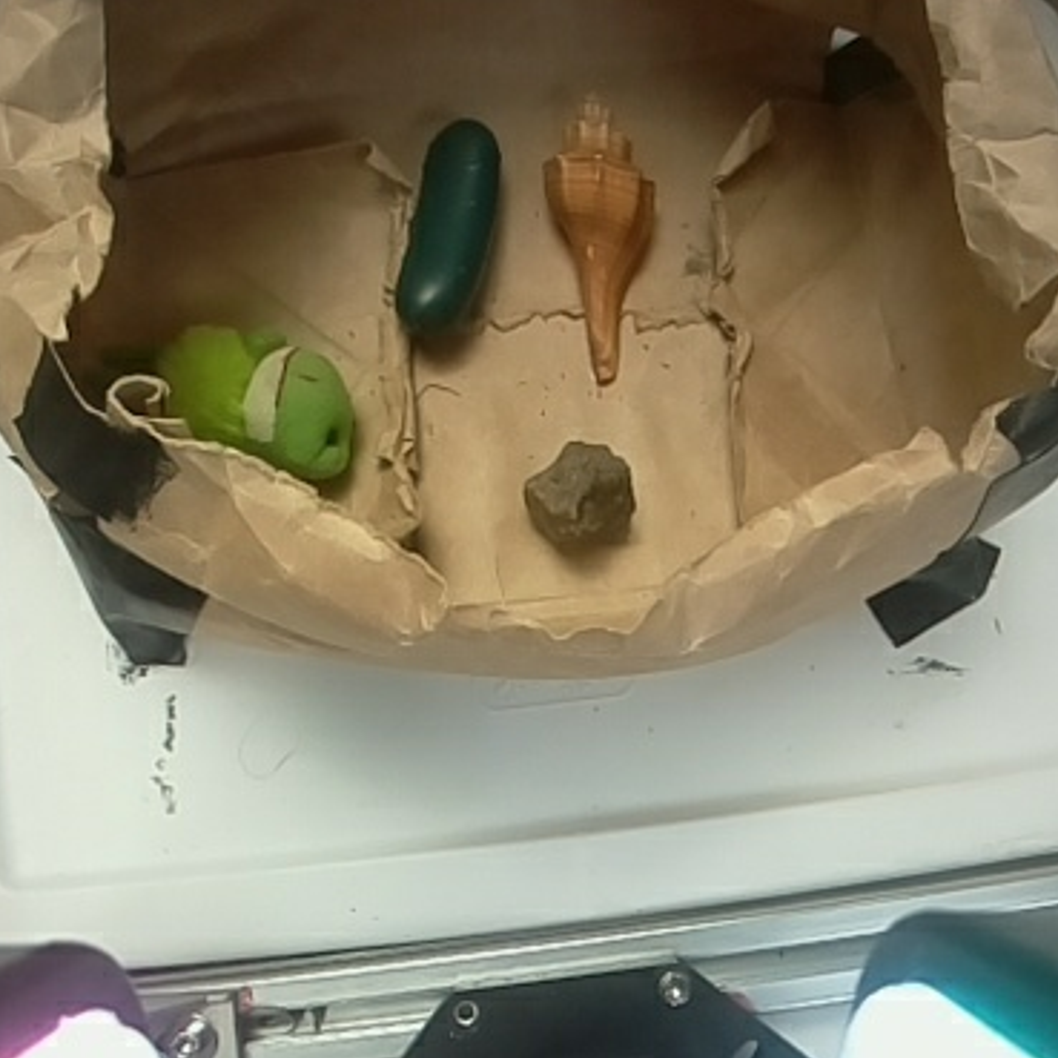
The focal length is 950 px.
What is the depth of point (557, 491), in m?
0.269
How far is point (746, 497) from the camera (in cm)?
29.3
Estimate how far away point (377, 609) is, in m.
0.165
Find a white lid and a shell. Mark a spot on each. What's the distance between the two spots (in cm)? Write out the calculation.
White lid: at (546, 775), depth ≈ 29.2 cm
Shell: at (597, 213), depth ≈ 28.5 cm
Gap in the image plane ≈ 17.3 cm
Depth gap = 29.2 − 28.5 = 0.7 cm
Distance = √(gap in the image plane² + depth gap²) = √(17.3² + 0.7²) = 17.3 cm
